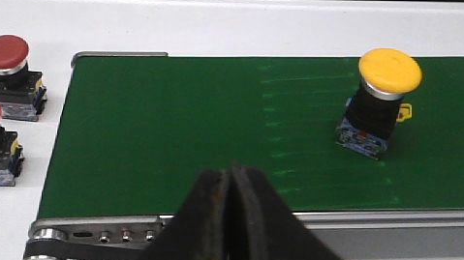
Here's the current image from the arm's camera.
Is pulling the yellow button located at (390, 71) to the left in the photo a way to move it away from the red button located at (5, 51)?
no
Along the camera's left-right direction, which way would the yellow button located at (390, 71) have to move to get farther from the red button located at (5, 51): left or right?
right
